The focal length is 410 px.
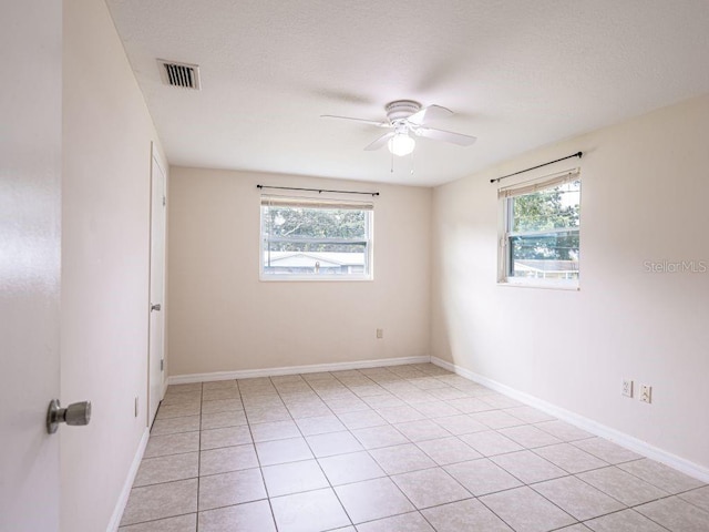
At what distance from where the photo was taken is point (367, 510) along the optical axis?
211 centimetres

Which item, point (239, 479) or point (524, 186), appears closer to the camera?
point (239, 479)

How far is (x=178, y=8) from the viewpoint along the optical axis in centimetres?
174

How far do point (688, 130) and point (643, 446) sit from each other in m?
2.08

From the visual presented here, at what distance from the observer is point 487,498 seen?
7.30 ft

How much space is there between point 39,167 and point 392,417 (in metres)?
3.16

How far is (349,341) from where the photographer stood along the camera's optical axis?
4.96 metres

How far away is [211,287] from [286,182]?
57.1 inches

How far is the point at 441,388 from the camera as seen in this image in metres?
4.22

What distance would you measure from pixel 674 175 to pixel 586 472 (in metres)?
1.96

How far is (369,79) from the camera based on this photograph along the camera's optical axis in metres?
2.33

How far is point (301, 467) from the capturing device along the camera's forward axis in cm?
254

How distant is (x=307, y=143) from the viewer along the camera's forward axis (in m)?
3.51

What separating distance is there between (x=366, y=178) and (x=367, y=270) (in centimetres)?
113

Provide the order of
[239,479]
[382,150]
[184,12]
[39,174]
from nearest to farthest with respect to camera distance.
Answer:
1. [39,174]
2. [184,12]
3. [239,479]
4. [382,150]

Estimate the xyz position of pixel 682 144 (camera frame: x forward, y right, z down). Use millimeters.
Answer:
(2576, 2074, -766)

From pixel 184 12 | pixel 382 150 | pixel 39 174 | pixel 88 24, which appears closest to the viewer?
pixel 39 174

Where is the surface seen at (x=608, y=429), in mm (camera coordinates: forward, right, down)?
(2998, 1868, 1200)

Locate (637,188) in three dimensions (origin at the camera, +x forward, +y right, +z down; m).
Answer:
(2.84, 1.97, -0.54)

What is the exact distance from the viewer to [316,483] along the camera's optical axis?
2.35 metres

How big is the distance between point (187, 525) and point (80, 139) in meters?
1.78

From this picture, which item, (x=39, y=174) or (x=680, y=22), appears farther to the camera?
(x=680, y=22)

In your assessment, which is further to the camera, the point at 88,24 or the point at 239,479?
the point at 239,479
